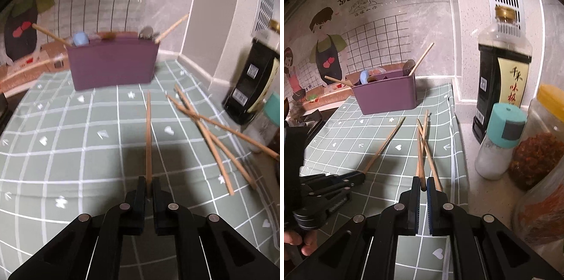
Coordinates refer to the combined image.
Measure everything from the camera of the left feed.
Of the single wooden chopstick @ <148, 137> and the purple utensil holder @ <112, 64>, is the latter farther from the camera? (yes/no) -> yes
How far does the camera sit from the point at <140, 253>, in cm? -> 9.1 cm.
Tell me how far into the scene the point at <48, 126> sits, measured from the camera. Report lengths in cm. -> Depth: 18.6 cm.
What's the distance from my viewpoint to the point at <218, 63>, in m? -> 0.214 m or so.
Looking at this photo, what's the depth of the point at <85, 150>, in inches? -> I'd estimate 6.4 in.
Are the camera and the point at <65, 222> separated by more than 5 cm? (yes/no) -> yes
